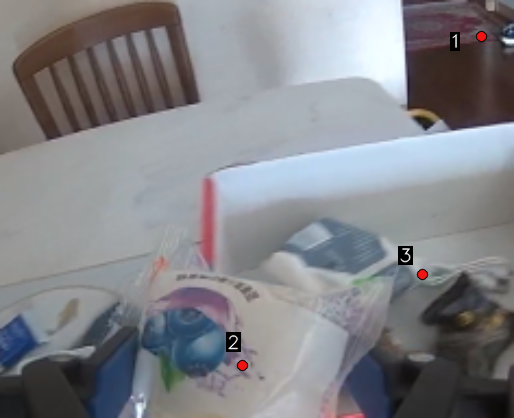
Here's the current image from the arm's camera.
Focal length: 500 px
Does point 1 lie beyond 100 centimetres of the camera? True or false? true
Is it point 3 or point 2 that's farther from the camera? point 3
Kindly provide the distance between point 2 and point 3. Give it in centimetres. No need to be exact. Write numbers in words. twenty-nine centimetres
